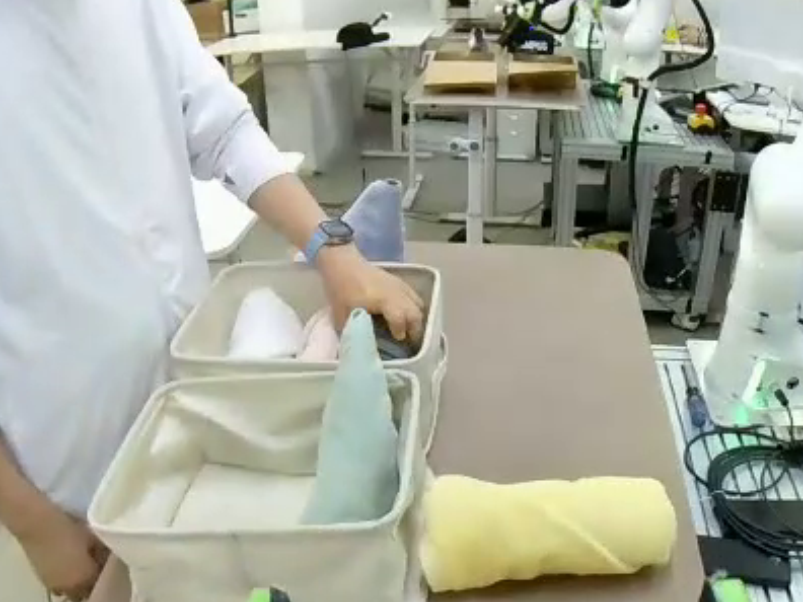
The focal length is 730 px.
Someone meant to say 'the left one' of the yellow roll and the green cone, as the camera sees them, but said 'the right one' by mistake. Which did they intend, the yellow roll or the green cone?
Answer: the green cone
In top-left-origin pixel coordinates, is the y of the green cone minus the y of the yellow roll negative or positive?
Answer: negative
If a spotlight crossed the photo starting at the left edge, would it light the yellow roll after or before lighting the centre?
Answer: after
